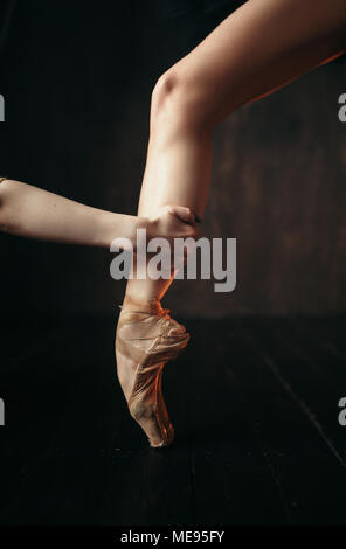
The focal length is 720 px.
Q1. what's the real distance the point at [150, 381] to the pointe shoe at [149, 363]
Roughly is fine. Tell me briefly.
A1. Roughly 0.04 metres in a straight line.

Q2. what's the real distance the point at [279, 471] to the point at [208, 1]
Roughly is fine. Tell me briefly.
A2. Roughly 0.84 metres in a straight line.

Q3. What's the depth to the pointe shoe at [149, 363]? Roughly is fine. Tell me briefly.
A3. About 1.15 metres.

